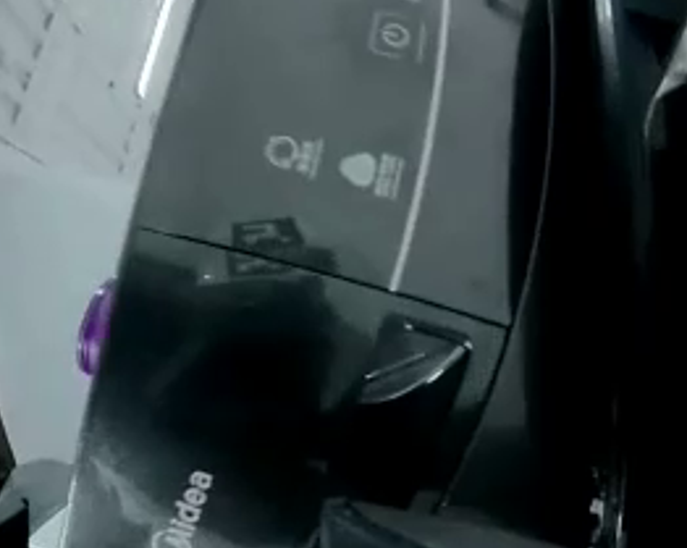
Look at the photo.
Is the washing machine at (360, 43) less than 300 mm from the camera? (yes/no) Yes.
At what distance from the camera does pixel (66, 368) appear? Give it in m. 1.309 m.
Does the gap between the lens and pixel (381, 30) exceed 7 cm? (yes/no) Yes.
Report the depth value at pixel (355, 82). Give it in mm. 132 mm.
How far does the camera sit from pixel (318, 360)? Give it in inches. 5.0 in.
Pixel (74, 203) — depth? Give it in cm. 147.5 cm.
